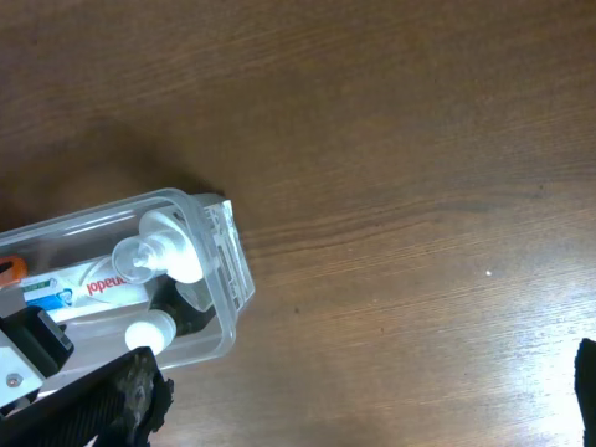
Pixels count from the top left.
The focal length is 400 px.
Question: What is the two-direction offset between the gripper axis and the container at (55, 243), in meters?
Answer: Go 0.304 meters to the left and 0.118 meters down.

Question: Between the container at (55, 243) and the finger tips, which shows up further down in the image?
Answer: In the image, the finger tips appear further down.

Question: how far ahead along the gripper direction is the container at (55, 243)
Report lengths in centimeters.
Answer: It's 28.7 centimeters.

